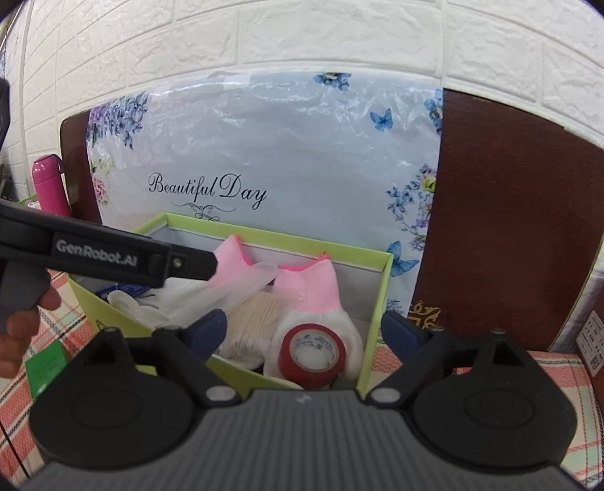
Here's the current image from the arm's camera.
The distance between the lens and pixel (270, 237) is 29 cm.
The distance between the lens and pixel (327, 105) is 22 cm.
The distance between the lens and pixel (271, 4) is 20 cm.
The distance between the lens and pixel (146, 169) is 31 cm.
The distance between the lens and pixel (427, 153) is 21 cm.
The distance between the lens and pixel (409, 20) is 18 cm.
